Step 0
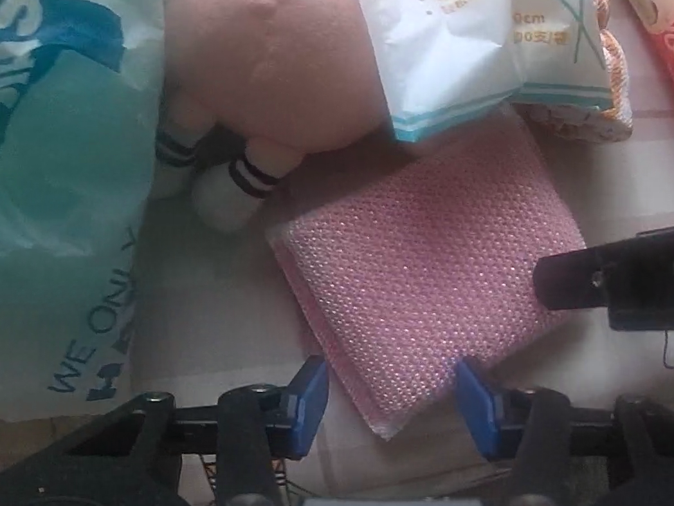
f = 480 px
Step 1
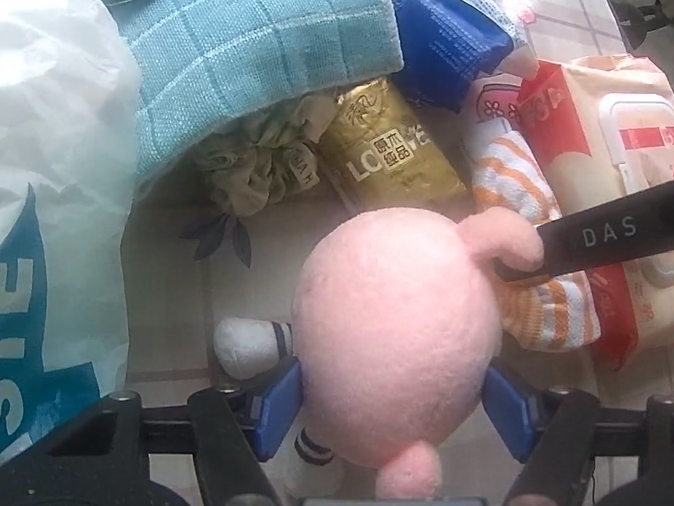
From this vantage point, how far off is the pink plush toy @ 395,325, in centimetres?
Approx. 12.6 cm.

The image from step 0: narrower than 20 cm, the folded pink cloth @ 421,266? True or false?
True.

